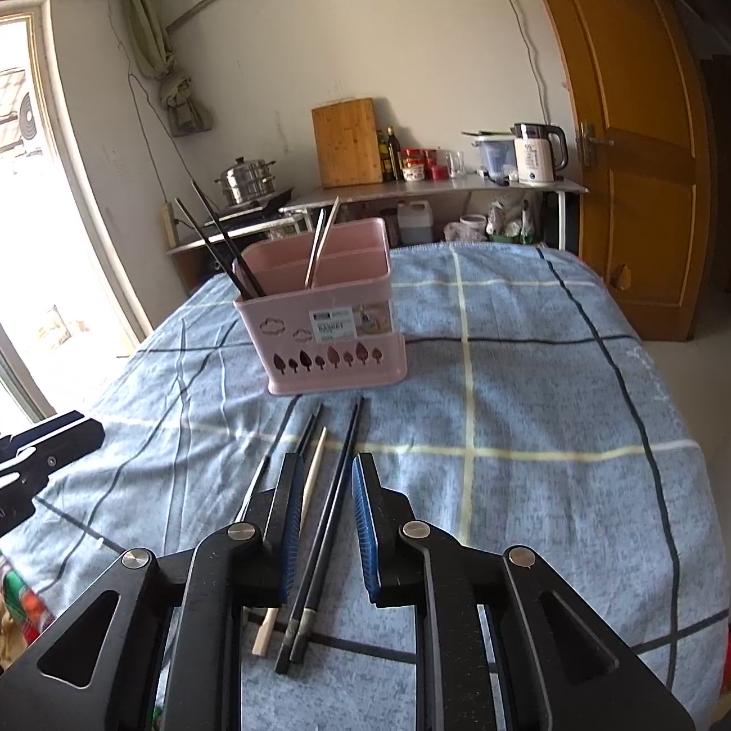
Measured from the camera, the farther of the kettle at (535, 158) and the pink utensil basket at (328, 336) is the kettle.
The estimated width of the pink utensil basket at (328, 336) is 13.8 centimetres.
Measured in 3D, the distance from the kettle at (535, 158) to the dark chopstick at (231, 247) is 115.8 centimetres.
